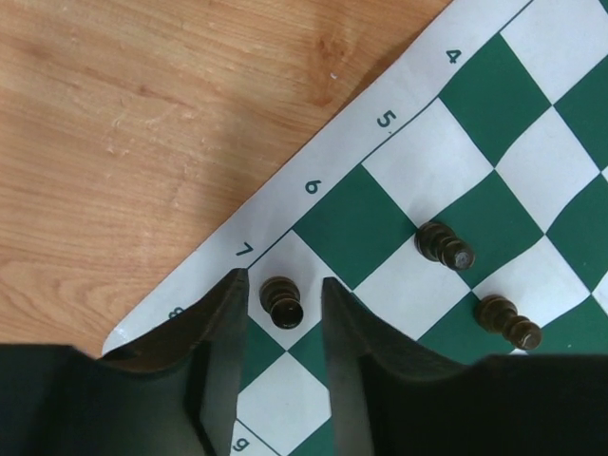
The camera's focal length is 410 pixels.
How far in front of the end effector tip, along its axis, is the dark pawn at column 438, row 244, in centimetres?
Approx. 1.4 cm
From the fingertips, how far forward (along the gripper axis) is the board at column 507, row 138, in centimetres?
Approx. 5.3 cm
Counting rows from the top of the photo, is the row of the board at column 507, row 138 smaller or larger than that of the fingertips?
Smaller
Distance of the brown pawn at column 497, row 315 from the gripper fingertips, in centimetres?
Approx. 9.0 cm
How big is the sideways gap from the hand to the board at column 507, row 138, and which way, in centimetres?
8.8 cm right
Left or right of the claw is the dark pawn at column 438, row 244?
Right
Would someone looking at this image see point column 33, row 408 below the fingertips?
Yes
